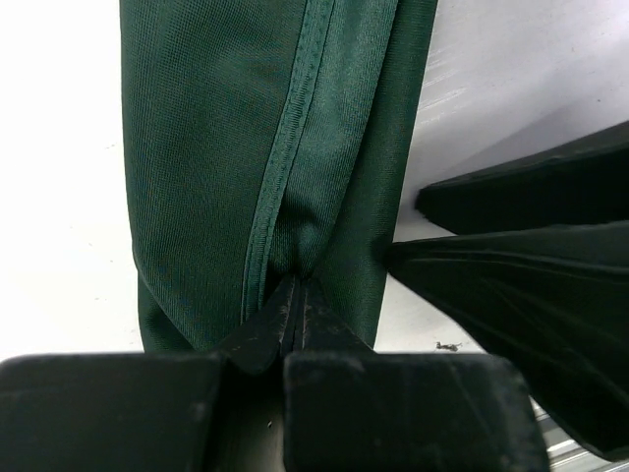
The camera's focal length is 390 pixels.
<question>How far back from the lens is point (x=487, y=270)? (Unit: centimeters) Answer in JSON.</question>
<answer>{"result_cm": 10.2}</answer>
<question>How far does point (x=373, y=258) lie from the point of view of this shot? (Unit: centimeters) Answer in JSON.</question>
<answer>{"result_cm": 13.5}</answer>
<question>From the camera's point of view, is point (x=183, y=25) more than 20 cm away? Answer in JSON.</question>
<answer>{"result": false}</answer>
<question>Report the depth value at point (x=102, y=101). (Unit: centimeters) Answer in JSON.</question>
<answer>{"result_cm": 11.8}</answer>
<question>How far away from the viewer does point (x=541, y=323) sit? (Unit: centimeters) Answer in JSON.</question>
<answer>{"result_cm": 9.5}</answer>
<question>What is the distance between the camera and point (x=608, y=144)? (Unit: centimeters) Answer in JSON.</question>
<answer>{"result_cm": 10.3}</answer>
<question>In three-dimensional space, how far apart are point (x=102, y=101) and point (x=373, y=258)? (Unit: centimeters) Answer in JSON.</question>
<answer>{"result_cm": 10.1}</answer>
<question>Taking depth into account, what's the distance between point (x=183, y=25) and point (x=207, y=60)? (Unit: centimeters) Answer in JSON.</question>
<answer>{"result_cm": 1.0}</answer>
